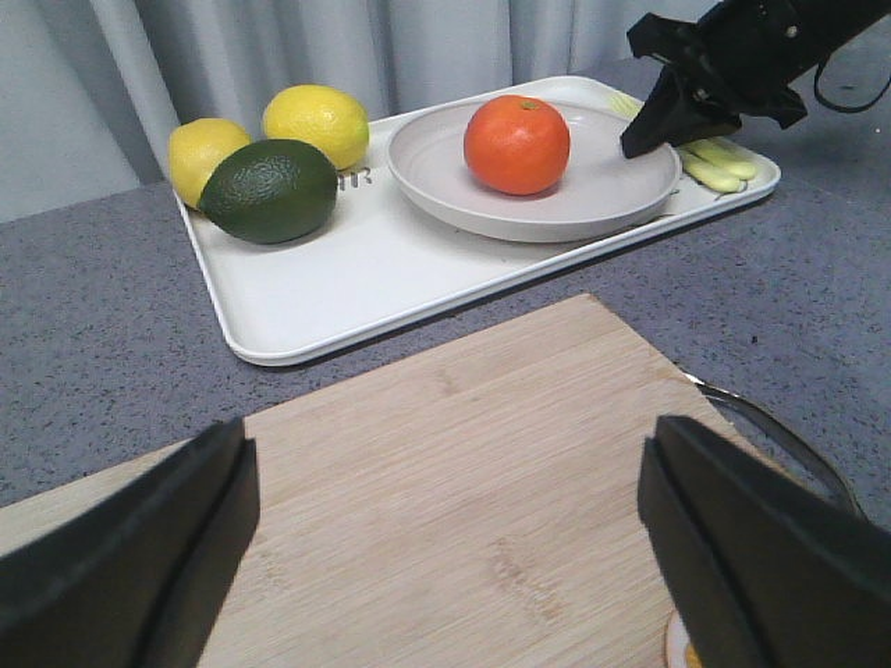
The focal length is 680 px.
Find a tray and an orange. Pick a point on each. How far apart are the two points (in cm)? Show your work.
Tray: pixel (387, 267), depth ≈ 42.5 cm
Orange: pixel (515, 135), depth ≈ 43.5 cm
Difference in the image plane ≈ 11.7 cm
Depth difference = 43.5 - 42.5 = 1.0 cm
Straight-line distance = √(difference in the image plane² + depth difference²) = √(11.7² + 1.0²) = 11.7 cm
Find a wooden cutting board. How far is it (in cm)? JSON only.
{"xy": [450, 522], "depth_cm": 25.9}
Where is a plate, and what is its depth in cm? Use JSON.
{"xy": [607, 194], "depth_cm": 47.6}
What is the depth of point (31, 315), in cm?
42.0
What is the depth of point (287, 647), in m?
0.23
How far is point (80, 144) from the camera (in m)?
0.52
